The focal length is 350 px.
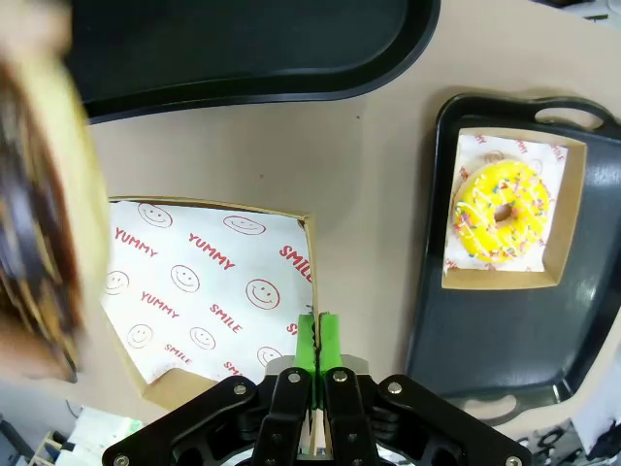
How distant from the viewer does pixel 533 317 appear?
0.355 meters

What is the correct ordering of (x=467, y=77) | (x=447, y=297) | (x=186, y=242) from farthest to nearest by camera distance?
(x=447, y=297), (x=467, y=77), (x=186, y=242)

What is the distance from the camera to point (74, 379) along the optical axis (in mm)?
454

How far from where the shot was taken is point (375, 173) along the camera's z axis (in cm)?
30.6

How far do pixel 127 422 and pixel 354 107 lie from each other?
2.707ft

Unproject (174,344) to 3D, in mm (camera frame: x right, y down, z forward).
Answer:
(-80, 60, 188)

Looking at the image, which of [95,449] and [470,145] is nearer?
[470,145]

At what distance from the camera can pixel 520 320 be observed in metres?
0.357

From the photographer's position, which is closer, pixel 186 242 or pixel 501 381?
pixel 186 242

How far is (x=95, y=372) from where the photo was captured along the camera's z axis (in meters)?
0.462

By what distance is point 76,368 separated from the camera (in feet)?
1.524

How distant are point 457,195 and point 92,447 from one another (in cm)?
84.1

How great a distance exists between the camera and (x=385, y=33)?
0.251 m

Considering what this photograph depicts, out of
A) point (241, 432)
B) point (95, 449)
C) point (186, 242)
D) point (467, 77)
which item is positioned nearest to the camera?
point (241, 432)

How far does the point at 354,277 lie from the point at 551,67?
0.290 meters

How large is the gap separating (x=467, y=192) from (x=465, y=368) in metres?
0.241

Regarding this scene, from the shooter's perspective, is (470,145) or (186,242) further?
(470,145)

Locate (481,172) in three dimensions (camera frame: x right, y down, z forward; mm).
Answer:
(140, -57, 263)

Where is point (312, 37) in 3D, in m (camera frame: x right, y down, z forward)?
(0.001, -0.169, 0.258)

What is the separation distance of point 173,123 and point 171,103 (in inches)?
1.51

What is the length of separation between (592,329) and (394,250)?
12.46 inches

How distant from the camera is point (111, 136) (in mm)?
305

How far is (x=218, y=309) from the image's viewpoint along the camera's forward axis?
0.168 m
